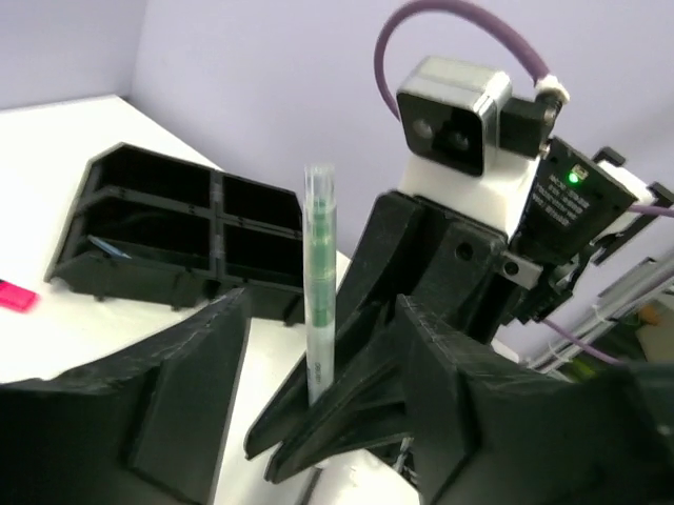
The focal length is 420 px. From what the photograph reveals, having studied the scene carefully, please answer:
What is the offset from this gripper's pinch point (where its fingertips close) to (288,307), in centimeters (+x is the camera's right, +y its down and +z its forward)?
(-6.3, 5.6, 43.7)

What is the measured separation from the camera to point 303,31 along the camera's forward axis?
2.266 ft

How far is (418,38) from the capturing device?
2.086 ft

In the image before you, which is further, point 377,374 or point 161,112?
point 161,112

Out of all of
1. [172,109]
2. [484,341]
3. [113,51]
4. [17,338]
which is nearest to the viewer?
[484,341]

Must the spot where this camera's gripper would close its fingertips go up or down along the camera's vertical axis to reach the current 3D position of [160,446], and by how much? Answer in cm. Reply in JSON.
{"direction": "down", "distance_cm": 1.9}

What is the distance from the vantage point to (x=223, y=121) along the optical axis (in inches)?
32.29

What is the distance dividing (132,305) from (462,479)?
0.521 metres

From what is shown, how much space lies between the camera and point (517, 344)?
82.0 centimetres

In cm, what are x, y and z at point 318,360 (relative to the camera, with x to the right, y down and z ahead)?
(-0.7, 3.8, 15.1)

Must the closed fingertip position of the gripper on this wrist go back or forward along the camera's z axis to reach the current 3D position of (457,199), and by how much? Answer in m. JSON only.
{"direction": "forward", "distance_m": 0.041}

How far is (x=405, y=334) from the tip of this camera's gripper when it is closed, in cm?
3.8

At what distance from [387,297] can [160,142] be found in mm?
739

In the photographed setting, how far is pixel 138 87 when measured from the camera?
0.856 m

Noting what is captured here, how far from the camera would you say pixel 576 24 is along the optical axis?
561mm

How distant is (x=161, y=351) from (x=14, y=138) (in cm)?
72.7

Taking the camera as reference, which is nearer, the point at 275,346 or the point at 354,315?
the point at 354,315

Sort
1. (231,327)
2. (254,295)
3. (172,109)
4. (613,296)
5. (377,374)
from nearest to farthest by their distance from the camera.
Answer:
(231,327) < (377,374) < (254,295) < (613,296) < (172,109)

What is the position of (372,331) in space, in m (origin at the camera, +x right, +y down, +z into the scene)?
(0.016, 0.034, 0.188)

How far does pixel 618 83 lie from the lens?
1.883ft

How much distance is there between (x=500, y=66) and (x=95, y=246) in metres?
0.631

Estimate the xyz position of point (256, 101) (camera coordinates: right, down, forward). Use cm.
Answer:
(-15.2, -29.2, 77.7)

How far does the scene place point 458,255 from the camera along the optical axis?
0.549 feet

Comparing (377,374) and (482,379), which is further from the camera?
(377,374)

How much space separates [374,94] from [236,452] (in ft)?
1.887

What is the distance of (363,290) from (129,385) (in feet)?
0.402

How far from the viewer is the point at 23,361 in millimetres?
411
